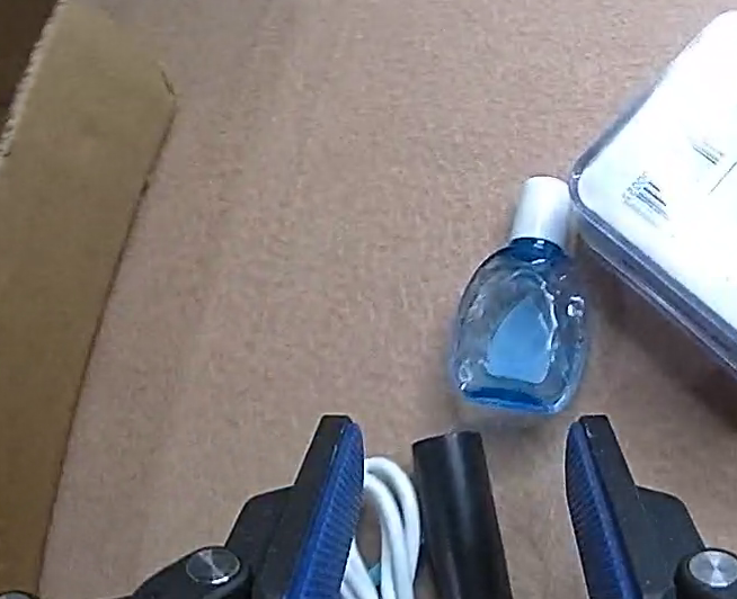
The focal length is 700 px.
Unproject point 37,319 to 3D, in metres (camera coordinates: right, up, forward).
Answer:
(-0.099, -0.007, 0.190)

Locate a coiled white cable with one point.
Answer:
(403, 589)

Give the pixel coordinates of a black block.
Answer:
(464, 544)

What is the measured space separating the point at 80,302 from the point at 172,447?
0.179ft

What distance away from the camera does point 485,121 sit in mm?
187

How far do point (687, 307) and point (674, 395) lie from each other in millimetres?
26

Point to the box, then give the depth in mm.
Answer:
(7, 264), 175 mm

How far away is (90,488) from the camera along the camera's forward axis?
206mm

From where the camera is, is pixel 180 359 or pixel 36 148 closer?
pixel 36 148

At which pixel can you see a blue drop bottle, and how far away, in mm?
[516,330], 155 mm

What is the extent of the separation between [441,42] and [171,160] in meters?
0.100

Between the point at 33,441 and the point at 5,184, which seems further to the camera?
the point at 33,441

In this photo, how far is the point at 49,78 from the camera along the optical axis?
0.175m

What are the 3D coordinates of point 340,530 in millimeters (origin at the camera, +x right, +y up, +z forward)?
(-4, -33, 95)

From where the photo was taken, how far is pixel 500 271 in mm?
160

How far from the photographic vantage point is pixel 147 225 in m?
0.226

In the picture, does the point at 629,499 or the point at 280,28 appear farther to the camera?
the point at 280,28

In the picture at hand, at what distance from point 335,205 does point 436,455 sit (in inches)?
3.20

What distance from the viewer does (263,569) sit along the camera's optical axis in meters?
0.080

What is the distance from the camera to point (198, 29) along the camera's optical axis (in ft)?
0.812

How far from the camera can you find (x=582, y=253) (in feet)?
0.542
